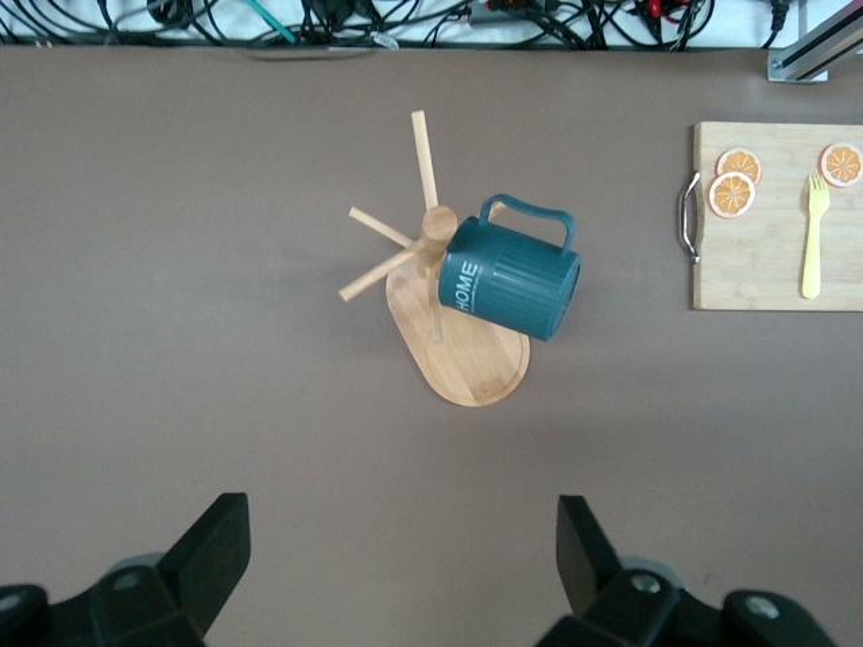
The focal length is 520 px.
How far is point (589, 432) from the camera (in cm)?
66.6
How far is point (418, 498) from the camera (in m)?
0.654
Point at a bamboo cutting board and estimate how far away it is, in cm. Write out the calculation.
Position in the image: (750, 268)
Edges: (777, 308), (779, 124)
Size in pixels = sqrt((779 - 777)^2 + (308 - 124)^2) = 184 px
True size: about 23.7 cm
Distance from the camera = focal length * true size / size in pixels = 520 * 23.7 / 184 = 67.0 cm
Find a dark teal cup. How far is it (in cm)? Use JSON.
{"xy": [504, 276], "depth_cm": 40.3}
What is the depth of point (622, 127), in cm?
66.7
